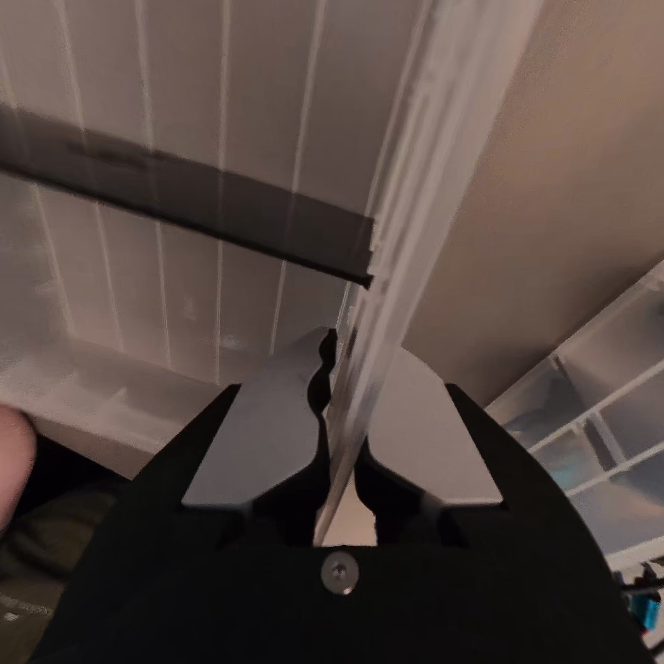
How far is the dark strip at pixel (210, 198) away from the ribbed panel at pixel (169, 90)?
roughly 6.2 cm

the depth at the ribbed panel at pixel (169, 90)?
Maybe 14.7 cm.

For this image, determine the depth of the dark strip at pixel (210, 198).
Depth: 12.7 cm.

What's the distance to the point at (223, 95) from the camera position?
Approximately 14.3 cm.

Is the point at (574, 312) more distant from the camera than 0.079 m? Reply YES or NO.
YES.

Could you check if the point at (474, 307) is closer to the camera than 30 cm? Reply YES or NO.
YES.

